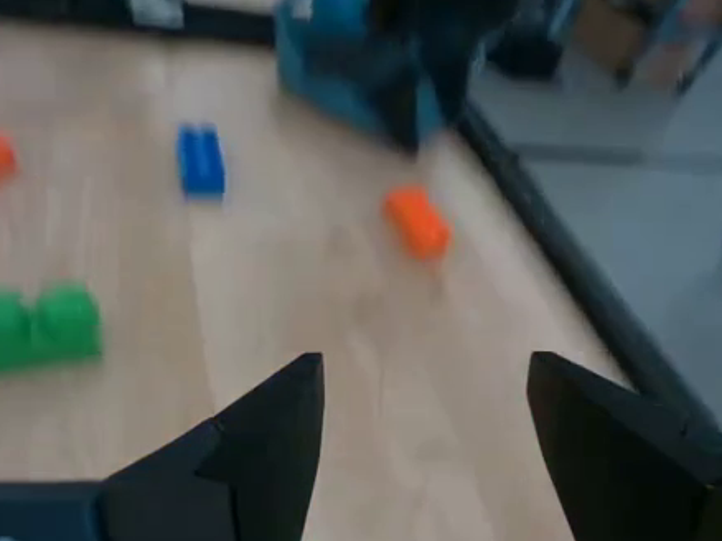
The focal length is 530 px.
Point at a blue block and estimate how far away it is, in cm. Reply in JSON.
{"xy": [201, 169], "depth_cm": 40.8}
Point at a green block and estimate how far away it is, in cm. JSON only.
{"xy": [18, 337], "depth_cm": 27.5}
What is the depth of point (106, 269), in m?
0.35
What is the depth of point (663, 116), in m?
3.21
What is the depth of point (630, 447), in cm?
7.0
